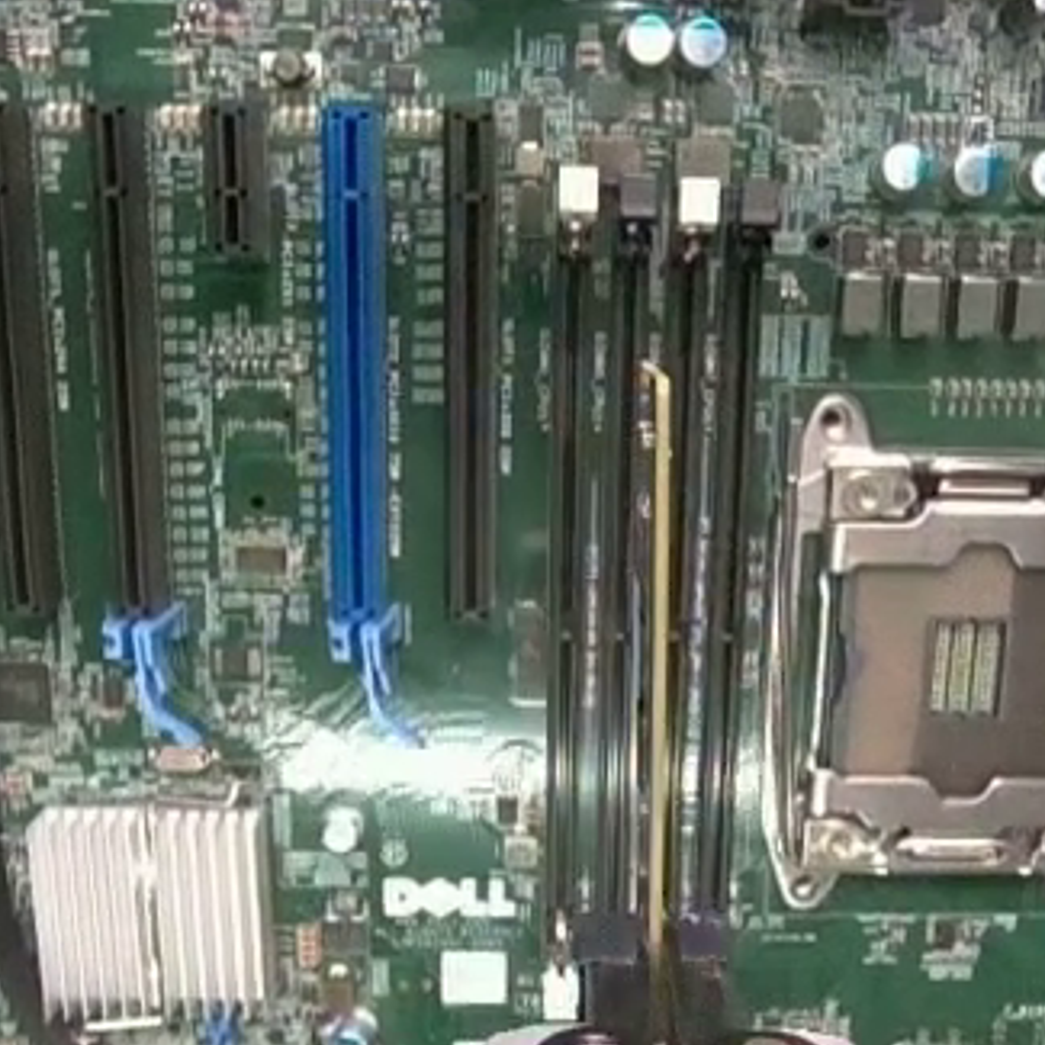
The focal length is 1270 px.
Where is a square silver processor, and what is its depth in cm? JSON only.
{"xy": [963, 631], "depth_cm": 24.3}
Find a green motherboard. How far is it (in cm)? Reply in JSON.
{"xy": [162, 36], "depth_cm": 21.8}
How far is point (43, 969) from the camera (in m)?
0.250
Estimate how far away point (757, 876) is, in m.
0.257
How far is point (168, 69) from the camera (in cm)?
21.9
